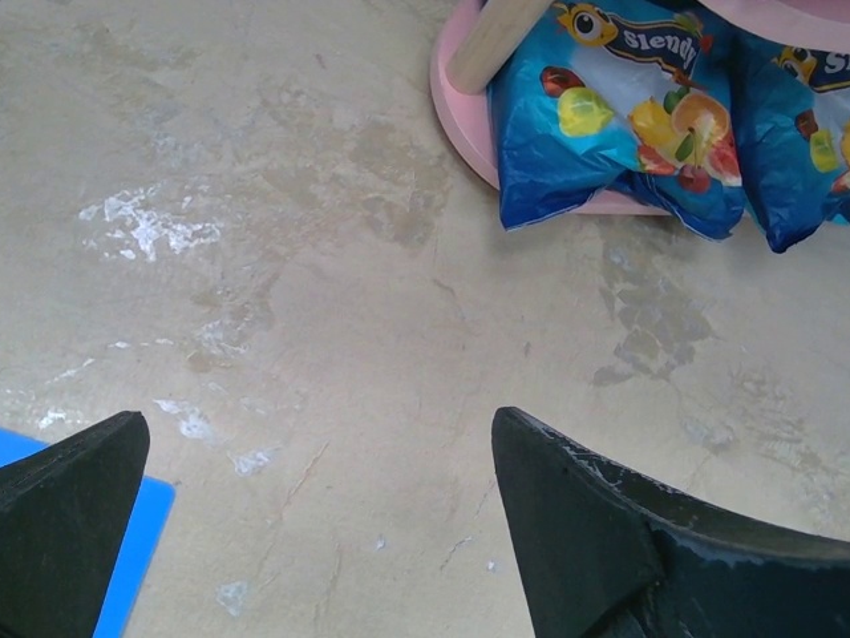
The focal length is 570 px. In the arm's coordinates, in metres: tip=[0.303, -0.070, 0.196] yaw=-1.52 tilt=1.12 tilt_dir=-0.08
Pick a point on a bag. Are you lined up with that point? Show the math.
Bag: at (608, 87)
Where the gripper would land, going straight down: (249, 455)
Offset right in the picture ~ 0.205 m
Offset up in the picture ~ 0.223 m
Picture right, in the arm's axes = (cos(yaw), sin(yaw)) = (cos(-1.52), sin(-1.52)) = (0.051, -0.999)
Picture up, in the arm's axes = (-sin(yaw), cos(yaw)) = (0.999, 0.051)
Move = offset right * picture right + offset up * picture up = 0.205 * (0.051, -0.999) + 0.223 * (0.999, 0.051) = (0.233, -0.193) m
Target = tip + move = (0.303, -0.070) + (0.233, -0.193) = (0.536, -0.263) m
Distance to move = sqrt(0.233**2 + (-0.193)**2) = 0.303 m
Lined up (within 0.02 m)? 0.303 >= 0.02, so no
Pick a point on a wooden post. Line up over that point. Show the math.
Wooden post: at (508, 36)
Where the gripper would land, going straight down: (249, 455)
Offset right in the picture ~ 0.129 m
Offset up in the picture ~ 0.234 m
Picture right, in the arm's axes = (cos(yaw), sin(yaw)) = (cos(-1.52), sin(-1.52)) = (0.051, -0.999)
Picture up, in the arm's axes = (-sin(yaw), cos(yaw)) = (0.999, 0.051)
Move = offset right * picture right + offset up * picture up = 0.129 * (0.051, -0.999) + 0.234 * (0.999, 0.051) = (0.240, -0.117) m
Target = tip + move = (0.303, -0.070) + (0.240, -0.117) = (0.543, -0.187) m
Distance to move = sqrt(0.240**2 + (-0.117)**2) = 0.267 m
Lined up before moving (within 0.02 m)? 0.267 >= 0.02, so no
